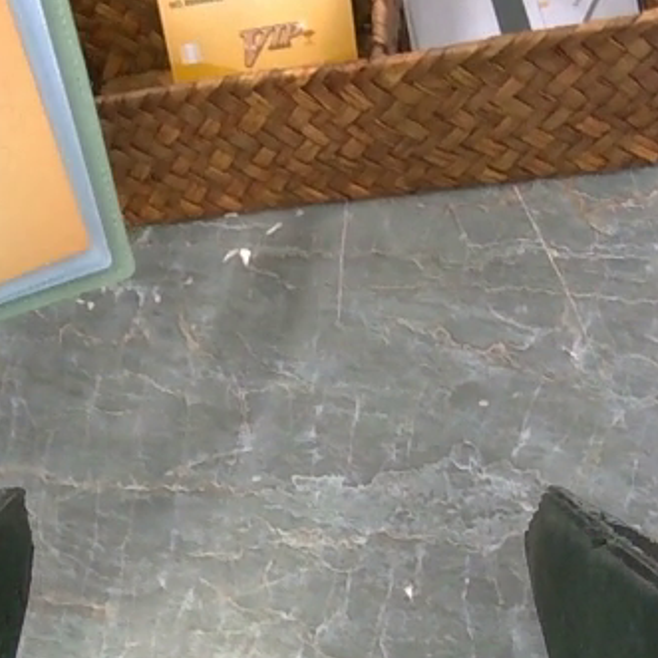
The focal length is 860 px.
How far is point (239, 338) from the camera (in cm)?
35.6
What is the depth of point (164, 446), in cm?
34.5
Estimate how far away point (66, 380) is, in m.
0.368
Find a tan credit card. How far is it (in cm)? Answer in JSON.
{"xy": [259, 22], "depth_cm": 37.9}
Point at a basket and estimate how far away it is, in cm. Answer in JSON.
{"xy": [529, 106], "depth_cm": 31.3}
